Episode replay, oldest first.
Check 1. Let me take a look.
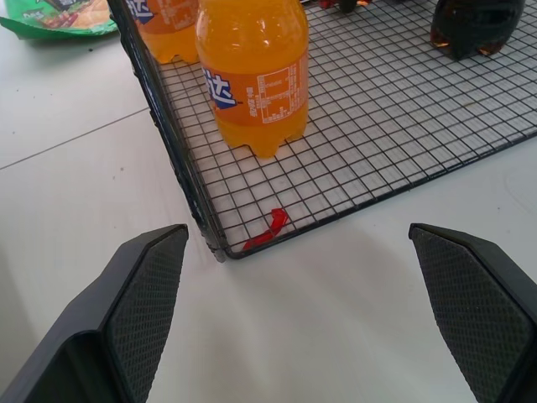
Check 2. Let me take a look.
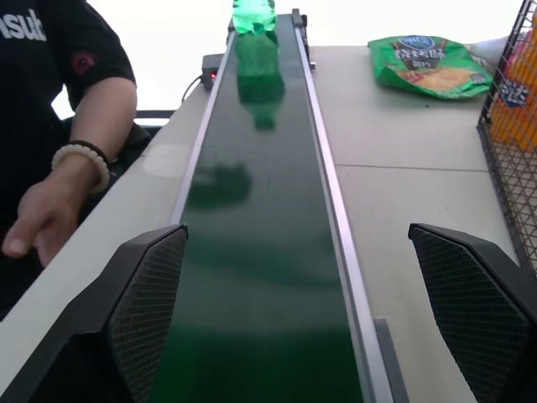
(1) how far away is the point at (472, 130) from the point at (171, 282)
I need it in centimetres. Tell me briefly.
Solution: Best guess: 37.8 cm.
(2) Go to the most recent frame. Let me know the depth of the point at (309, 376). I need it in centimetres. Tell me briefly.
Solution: Approximately 11.8 cm.
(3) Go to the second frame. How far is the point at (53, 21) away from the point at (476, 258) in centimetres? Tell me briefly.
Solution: Close to 60.5 cm.
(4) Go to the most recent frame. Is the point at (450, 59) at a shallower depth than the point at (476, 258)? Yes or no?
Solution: No.
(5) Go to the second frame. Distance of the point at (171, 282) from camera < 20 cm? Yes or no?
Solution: Yes.
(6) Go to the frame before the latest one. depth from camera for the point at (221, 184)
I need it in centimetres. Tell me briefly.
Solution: About 21.9 cm.
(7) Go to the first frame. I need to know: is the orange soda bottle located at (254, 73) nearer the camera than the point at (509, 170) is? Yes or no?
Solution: Yes.
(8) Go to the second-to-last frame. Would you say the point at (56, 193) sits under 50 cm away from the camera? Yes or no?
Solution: Yes.
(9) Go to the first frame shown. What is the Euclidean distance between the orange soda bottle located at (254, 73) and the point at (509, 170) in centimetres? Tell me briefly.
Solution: Around 16.3 cm.
